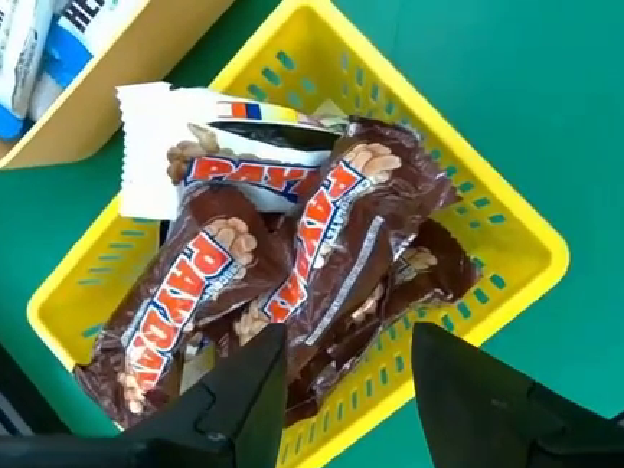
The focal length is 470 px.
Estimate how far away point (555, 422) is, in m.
0.06
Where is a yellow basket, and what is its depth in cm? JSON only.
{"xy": [306, 64], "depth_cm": 16.5}
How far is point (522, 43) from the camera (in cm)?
17.7
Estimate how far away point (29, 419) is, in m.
0.24
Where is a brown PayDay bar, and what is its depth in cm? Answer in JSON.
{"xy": [216, 265], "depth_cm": 14.4}
